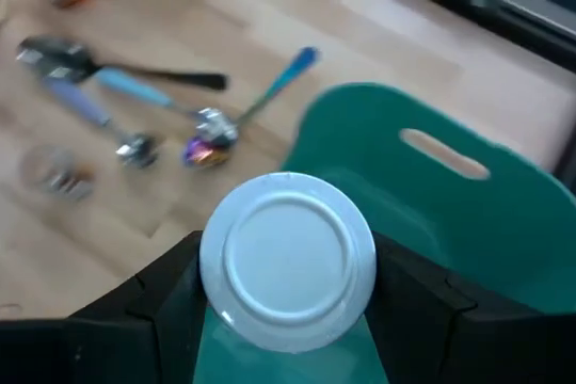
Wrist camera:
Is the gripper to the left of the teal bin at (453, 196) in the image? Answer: Yes.
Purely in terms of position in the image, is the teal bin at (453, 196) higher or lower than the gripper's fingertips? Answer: The teal bin at (453, 196) is higher in the image.
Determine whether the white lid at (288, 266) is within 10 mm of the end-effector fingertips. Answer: No.
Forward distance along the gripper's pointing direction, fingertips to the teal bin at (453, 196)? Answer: That'd be 15.0 cm.
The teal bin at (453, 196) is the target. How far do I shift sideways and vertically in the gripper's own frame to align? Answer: It's 14.1 cm right and 4.2 cm down in the gripper's frame.
